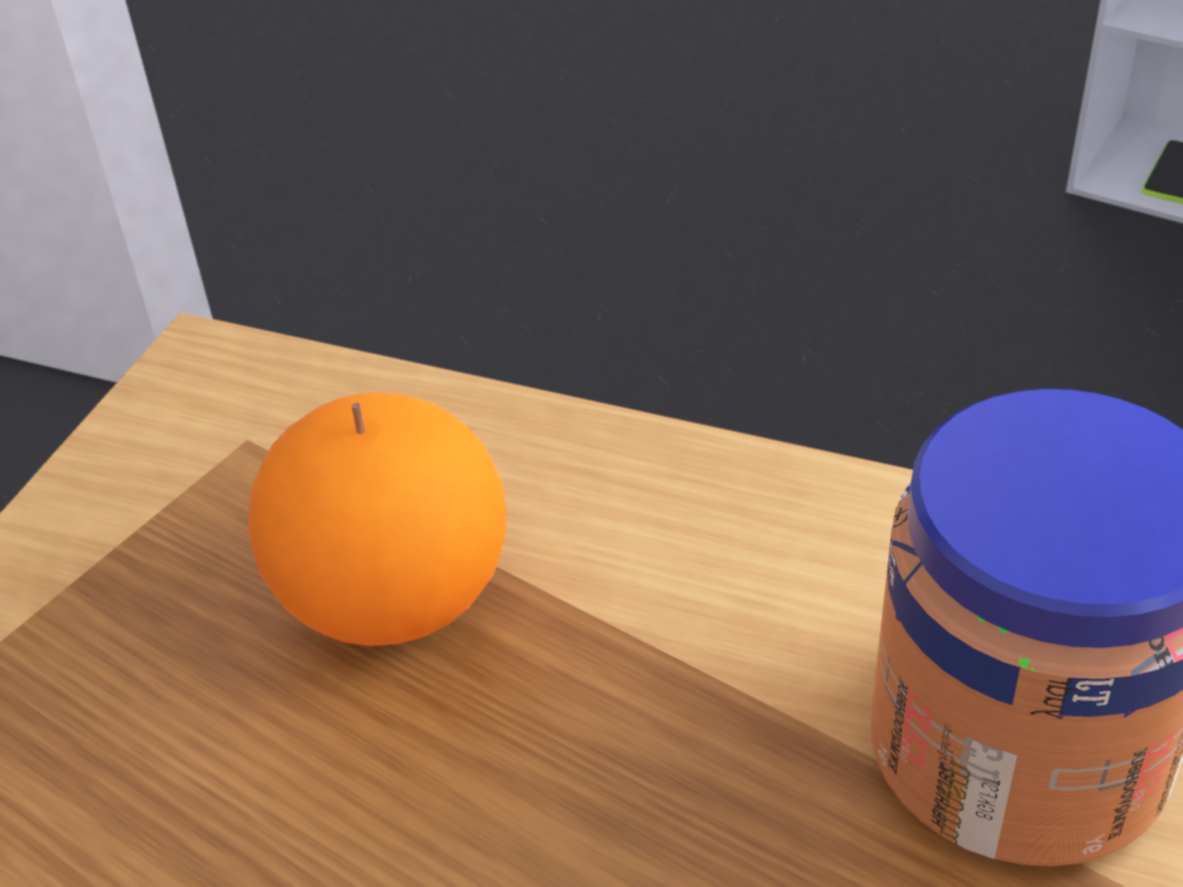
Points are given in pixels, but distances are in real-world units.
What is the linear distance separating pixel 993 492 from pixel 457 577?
0.160m

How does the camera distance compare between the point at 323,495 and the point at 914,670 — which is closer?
the point at 914,670

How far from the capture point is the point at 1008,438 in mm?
401

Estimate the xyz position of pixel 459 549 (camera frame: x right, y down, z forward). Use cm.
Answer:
(-3.8, 3.1, 46.3)

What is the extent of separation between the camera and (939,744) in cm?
41.0

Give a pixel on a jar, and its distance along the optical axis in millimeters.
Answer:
[1036,628], 367 millimeters

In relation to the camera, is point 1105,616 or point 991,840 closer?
point 1105,616

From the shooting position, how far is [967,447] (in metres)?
0.399

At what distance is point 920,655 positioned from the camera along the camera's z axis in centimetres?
39.8

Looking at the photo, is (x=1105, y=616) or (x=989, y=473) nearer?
(x=1105, y=616)

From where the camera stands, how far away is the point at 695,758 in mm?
462

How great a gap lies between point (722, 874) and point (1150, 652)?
13.3 cm

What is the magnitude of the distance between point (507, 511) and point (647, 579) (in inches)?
2.27

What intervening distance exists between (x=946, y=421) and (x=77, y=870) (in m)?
0.270

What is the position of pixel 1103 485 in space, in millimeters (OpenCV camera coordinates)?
(125, 10, 387)

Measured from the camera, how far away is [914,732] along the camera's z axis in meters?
0.417

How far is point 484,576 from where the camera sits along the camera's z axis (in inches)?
18.83

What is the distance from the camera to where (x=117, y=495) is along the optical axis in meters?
0.556
